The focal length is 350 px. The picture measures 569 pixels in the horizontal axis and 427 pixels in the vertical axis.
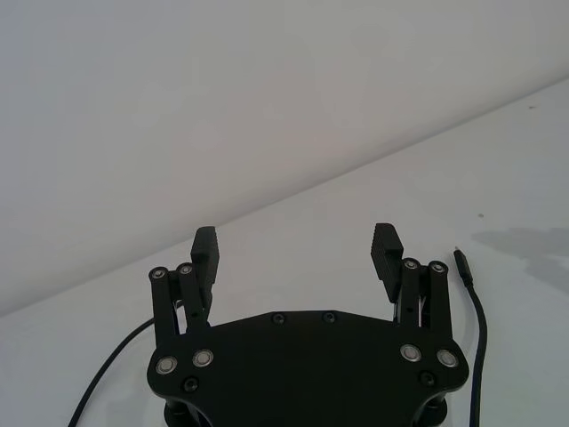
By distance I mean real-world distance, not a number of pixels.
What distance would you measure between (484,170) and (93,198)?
1.688 ft

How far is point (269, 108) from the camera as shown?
1.469 ft

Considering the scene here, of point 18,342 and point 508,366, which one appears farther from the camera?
point 18,342

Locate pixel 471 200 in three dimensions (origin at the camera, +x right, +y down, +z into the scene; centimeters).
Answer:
(23.8, -1.8, 44.1)

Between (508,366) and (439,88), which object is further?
(439,88)

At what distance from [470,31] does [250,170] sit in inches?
15.70

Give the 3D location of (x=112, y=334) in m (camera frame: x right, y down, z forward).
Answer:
(-0.194, 0.136, 0.393)

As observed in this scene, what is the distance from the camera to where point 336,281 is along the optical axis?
38.8cm

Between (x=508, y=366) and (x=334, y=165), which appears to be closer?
(x=508, y=366)

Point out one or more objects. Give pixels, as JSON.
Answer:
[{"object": "cable", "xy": [482, 331]}]

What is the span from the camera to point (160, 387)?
0.098 metres

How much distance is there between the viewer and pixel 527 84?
2.086 ft

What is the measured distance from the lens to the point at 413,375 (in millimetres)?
101

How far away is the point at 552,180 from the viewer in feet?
1.412

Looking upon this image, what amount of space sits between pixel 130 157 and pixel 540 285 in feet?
1.449

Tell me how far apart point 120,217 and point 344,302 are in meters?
0.295

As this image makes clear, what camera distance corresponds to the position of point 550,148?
19.07 inches

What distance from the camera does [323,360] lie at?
106 millimetres
